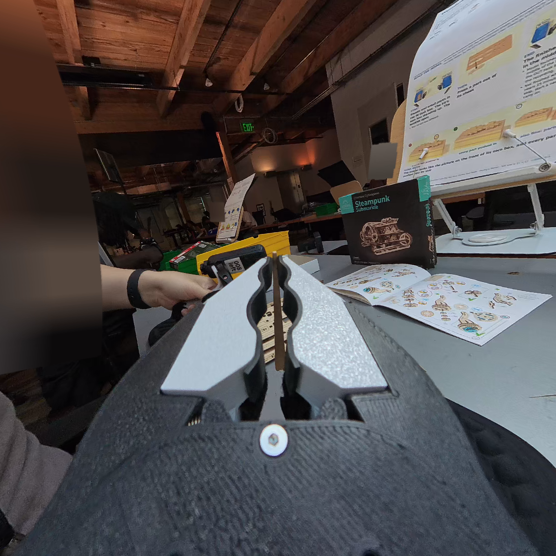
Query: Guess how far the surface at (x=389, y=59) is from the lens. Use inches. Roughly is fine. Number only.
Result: 155
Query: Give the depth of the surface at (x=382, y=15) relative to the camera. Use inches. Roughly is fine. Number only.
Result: 146
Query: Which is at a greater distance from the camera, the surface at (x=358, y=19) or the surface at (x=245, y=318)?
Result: surface at (x=358, y=19)
